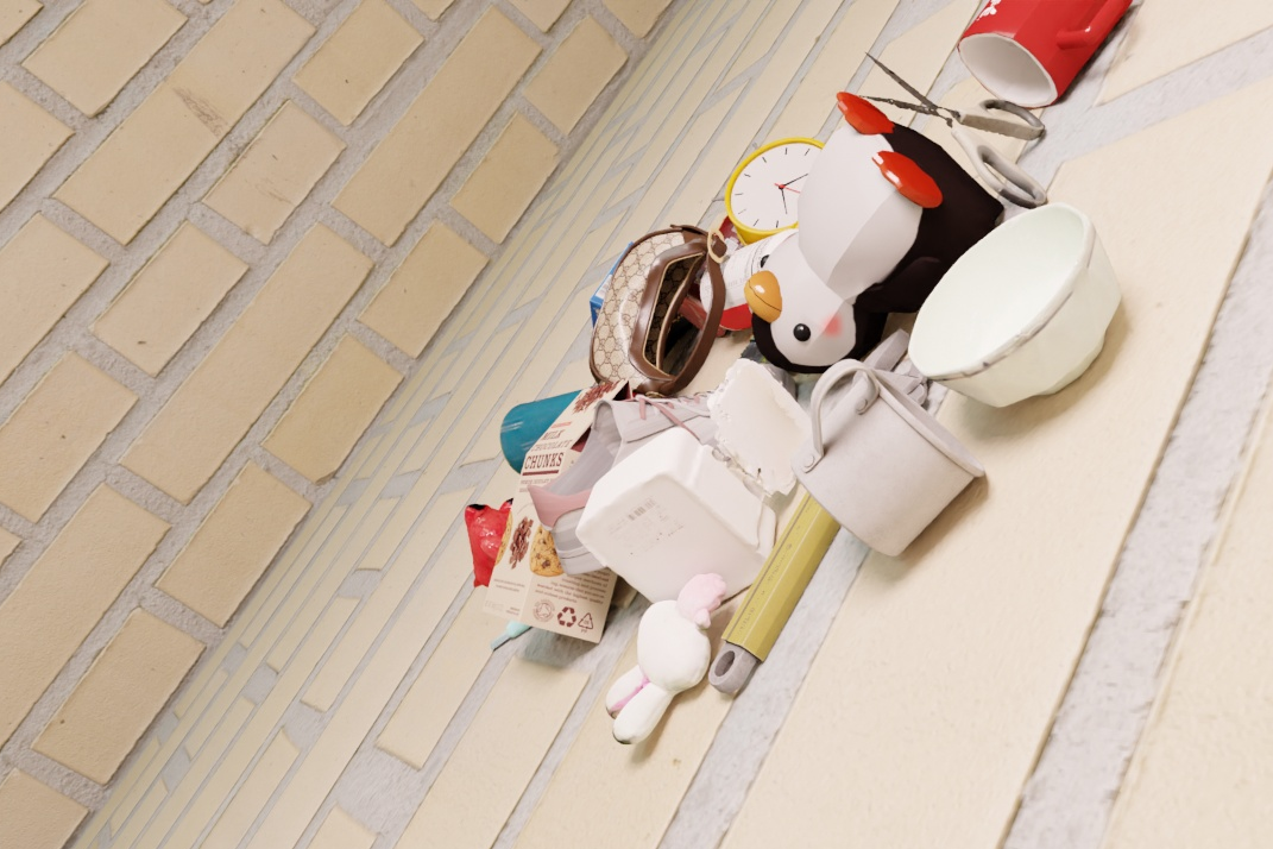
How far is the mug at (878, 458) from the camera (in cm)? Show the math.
Opposite edges: (821, 376), (949, 505)
Physical size across the view ≈ 9.7 cm
Size in the image = √((949 - 821)² + (505 - 376)²) = 182 px
Focal length ≈ 1090 px
Distance = focal length × physical size / size in the image = 1090 × 9.7 / 182 = 58.1 cm
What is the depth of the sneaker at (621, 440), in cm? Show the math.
Opposite edges: (541, 523), (724, 386)
Physical size across the view ≈ 17.1 cm
Size in the image = √((724 - 541)² + (523 - 386)²) = 229 px
Distance = focal length × physical size / size in the image = 1090 × 17.1 / 229 = 81.4 cm
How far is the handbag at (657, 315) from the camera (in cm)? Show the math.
Opposite edges: (668, 226), (668, 397)
Physical size across the view ≈ 15.3 cm
Size in the image = 397 - 226 = 171 px
Distance = focal length × physical size / size in the image = 1090 × 15.3 / 171 = 97.5 cm
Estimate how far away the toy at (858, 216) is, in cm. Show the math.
Opposite edges: (931, 139), (787, 371)
Physical size across the view ≈ 19.4 cm
Size in the image = √((931 - 787)² + (371 - 139)²) = 273 px
Distance = focal length × physical size / size in the image = 1090 × 19.4 / 273 = 77.5 cm
